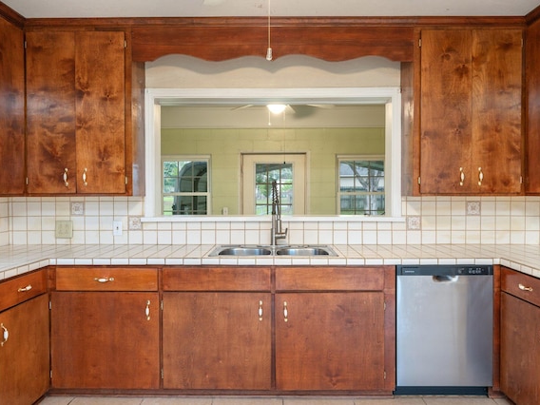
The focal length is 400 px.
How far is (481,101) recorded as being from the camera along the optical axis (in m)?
2.41

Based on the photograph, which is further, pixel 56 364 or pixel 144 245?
pixel 144 245

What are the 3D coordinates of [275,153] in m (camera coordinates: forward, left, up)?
(5.13, -0.07, 0.63)

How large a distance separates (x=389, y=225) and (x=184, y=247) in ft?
4.54

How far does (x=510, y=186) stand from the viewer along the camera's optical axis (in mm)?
2422

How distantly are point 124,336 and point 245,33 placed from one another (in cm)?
189

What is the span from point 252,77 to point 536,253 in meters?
2.08

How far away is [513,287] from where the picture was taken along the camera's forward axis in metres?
2.08

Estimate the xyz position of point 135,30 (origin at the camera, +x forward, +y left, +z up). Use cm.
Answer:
(244, 82, 105)

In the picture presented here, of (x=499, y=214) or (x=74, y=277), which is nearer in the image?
(x=74, y=277)

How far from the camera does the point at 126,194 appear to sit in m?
2.47

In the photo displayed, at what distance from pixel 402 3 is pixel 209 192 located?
344cm

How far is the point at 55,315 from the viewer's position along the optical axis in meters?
2.22

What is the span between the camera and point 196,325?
2.21 meters

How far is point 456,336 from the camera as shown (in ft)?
7.24

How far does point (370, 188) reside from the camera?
16.6 ft

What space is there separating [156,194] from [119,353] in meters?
1.06

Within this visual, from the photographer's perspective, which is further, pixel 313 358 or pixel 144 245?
pixel 144 245

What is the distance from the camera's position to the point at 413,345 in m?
2.21

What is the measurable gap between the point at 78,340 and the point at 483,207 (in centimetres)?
268

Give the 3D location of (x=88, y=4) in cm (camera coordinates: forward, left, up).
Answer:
(226, 102, 112)
